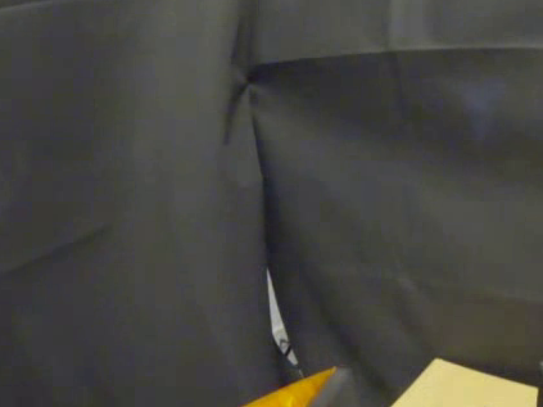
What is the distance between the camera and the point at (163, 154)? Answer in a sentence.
Relative to the camera, the point at (163, 154) sits at a depth of 67.0 centimeters.
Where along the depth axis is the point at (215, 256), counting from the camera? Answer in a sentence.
Along the camera's viewing axis, the point at (215, 256) is 75.4 centimeters out.
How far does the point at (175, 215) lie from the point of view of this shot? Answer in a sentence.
From where the picture was taken, the point at (175, 215) is about 70.0 centimeters away.
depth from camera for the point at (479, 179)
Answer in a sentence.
Looking through the camera, the point at (479, 179) is about 49.6 centimeters away.
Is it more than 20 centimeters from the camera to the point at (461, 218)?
Yes
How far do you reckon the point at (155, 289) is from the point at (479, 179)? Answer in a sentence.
The Euclidean distance from the point at (155, 289) to the point at (479, 179) measures 56.7 centimeters.
